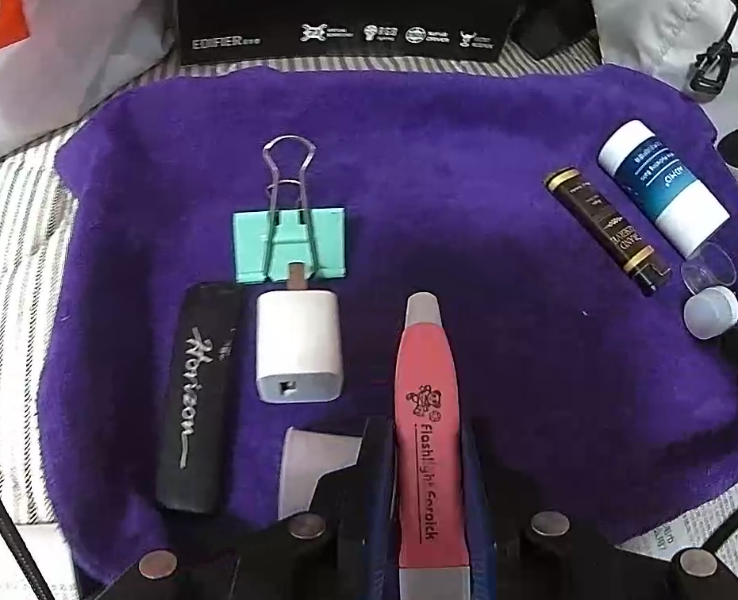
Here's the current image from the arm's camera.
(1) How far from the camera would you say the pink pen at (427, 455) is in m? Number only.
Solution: 0.11
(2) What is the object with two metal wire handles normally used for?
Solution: Holding papers together
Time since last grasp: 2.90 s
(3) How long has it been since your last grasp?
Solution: 2.90 seconds
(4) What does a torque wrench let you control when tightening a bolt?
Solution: How much torque is applied
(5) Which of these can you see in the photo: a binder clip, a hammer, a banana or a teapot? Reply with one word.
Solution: Clip
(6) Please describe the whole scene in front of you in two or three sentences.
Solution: A purple cloth is spread over a striped fabric surface, with several small items laid out on it, including a clip, a white charger, a dark case and some tubes. My gripper is at the bottom of the view, with a pinkish-red object between its jaws. A black box and some pale, bag-like material are in the background.
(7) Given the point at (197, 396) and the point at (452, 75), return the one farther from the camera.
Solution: point at (452, 75)
